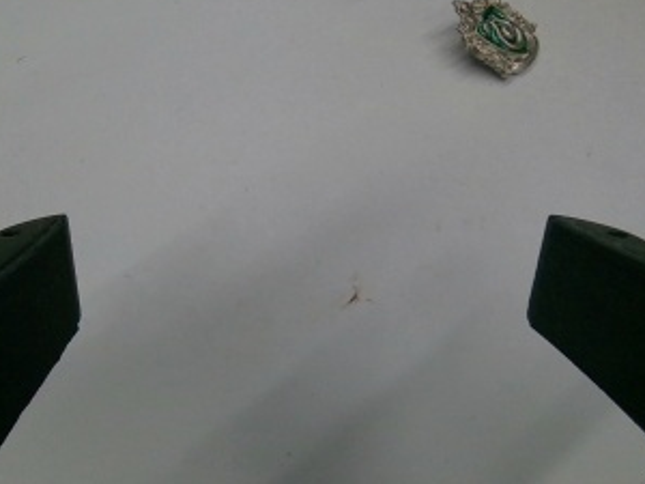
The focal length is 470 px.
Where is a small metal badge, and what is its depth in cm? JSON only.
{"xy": [495, 29], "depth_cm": 18.9}
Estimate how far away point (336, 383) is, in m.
0.14
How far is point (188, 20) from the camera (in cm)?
22.7
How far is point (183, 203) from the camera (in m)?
0.18
